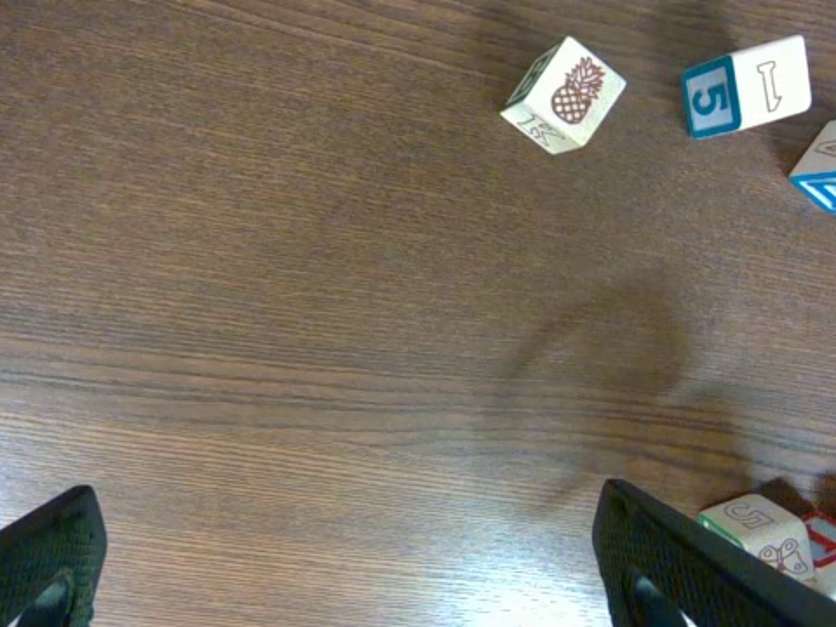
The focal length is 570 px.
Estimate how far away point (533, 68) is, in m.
0.230
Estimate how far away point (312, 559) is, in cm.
26.6
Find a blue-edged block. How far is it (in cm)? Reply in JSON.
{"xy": [713, 114], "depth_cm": 23.7}
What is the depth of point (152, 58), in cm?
22.9
